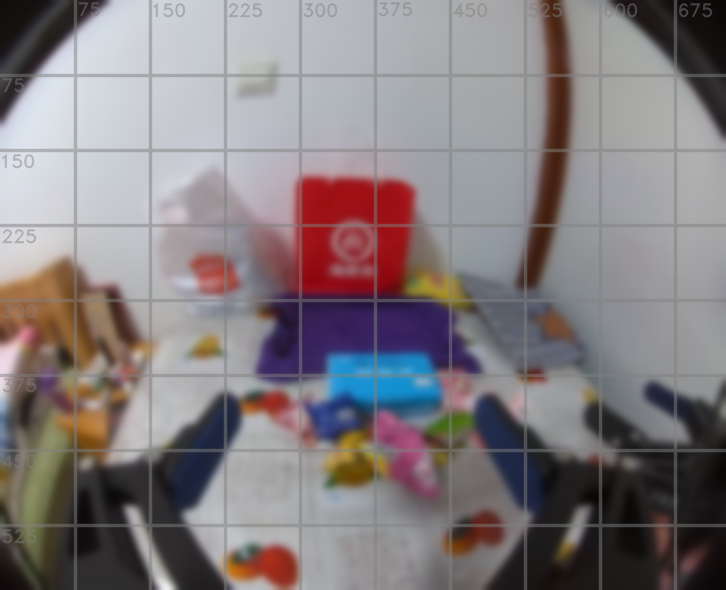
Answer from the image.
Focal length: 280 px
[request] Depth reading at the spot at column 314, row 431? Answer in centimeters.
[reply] 32.4
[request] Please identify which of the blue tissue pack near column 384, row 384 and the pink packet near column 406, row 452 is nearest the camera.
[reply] pink packet
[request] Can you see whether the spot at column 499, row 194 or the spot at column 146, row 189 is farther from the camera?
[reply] spot at column 499, row 194
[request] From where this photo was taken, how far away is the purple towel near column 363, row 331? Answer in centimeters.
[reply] 55.4
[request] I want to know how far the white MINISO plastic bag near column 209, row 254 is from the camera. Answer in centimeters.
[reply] 46.1
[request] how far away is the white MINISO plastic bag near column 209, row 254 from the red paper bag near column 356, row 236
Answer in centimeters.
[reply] 29.0
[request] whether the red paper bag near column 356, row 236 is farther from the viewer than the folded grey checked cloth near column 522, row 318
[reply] No
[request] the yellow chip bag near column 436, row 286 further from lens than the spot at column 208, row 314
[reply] Yes
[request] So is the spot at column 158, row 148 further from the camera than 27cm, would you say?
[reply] Yes
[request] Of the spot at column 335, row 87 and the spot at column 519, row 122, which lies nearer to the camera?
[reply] spot at column 335, row 87
